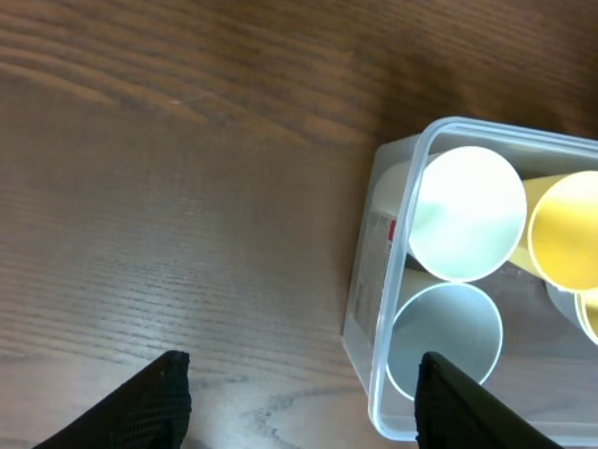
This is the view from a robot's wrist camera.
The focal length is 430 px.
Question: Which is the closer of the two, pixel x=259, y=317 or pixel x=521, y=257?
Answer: It looks like pixel x=521, y=257 is nearer.

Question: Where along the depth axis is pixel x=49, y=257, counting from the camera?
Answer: I'd say 28.9 centimetres.

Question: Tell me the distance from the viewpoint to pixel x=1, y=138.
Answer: Around 27.2 centimetres.

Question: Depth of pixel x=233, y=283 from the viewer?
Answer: I'd say 31.6 centimetres.

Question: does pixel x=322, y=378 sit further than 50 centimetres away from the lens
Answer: No

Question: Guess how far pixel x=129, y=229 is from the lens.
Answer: 29.6 centimetres.

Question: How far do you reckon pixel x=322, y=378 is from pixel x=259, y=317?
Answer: I'd say 7.3 centimetres.

